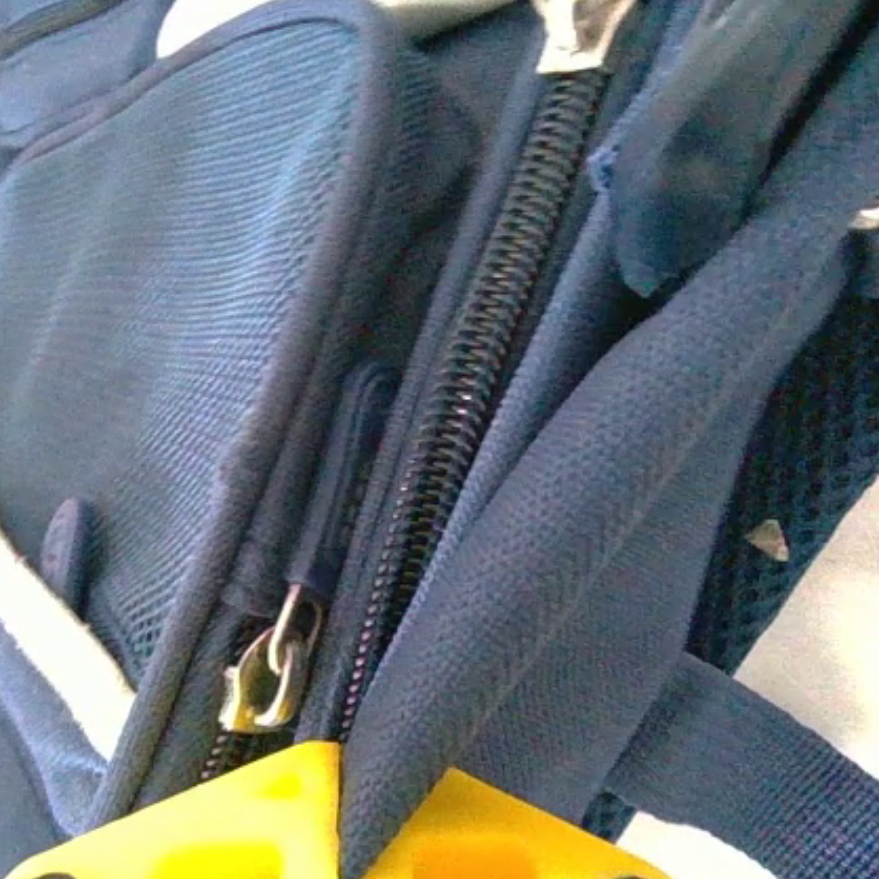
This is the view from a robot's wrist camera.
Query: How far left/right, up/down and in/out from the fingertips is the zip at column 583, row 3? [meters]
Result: right 0.027 metres; up 0.081 metres; forward 0.039 metres
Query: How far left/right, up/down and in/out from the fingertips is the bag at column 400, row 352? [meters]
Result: right 0.006 metres; up 0.041 metres; forward 0.034 metres
